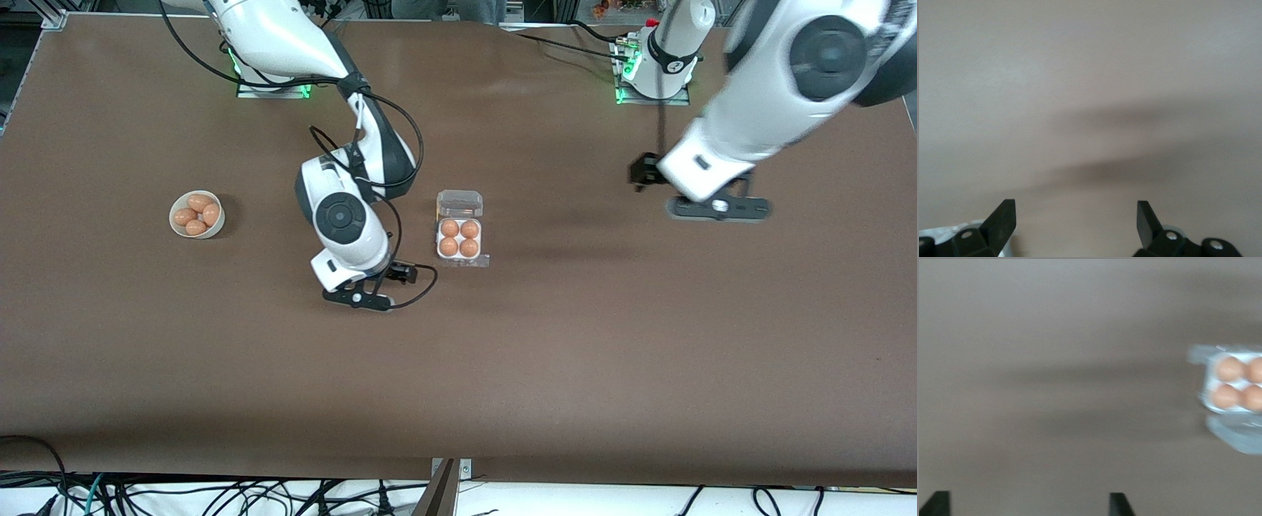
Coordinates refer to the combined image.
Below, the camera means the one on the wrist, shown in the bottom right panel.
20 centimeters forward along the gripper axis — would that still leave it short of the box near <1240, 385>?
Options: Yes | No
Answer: Yes
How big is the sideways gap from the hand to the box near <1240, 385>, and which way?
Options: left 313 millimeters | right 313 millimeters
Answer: right 313 millimeters
